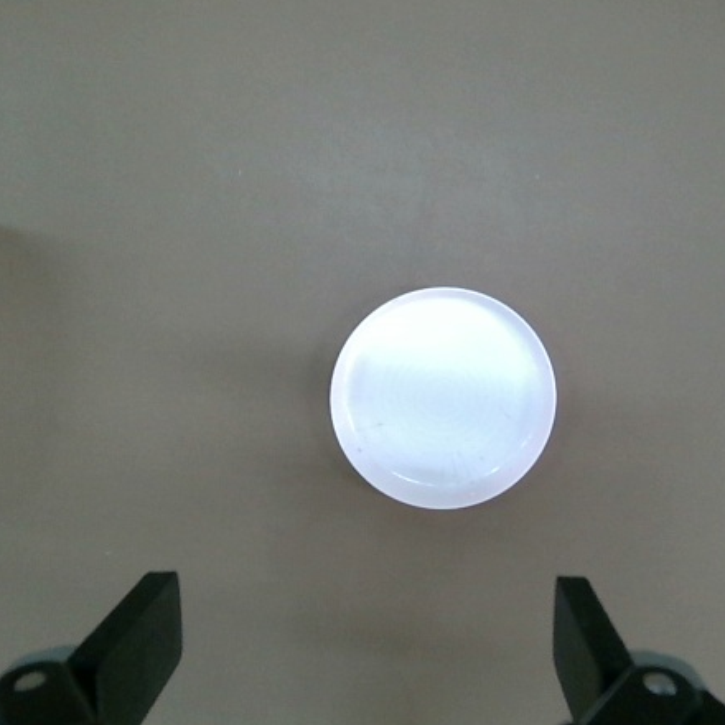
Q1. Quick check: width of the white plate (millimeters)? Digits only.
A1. 185

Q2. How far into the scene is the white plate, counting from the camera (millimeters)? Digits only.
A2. 534

